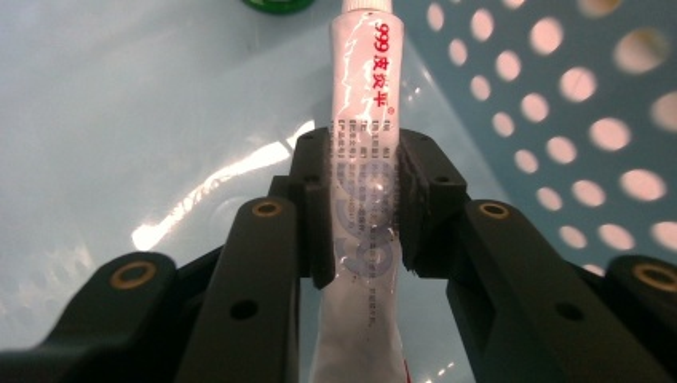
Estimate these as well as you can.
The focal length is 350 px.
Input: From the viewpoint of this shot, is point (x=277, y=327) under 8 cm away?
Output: yes
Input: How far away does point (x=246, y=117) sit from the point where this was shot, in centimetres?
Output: roughly 13.2 cm
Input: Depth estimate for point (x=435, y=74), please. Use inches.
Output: roughly 5.4 in
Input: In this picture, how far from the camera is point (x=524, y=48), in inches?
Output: roughly 3.8 in
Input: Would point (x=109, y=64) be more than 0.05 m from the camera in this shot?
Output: yes
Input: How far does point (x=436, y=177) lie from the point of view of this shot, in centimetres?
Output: roughly 8.3 cm
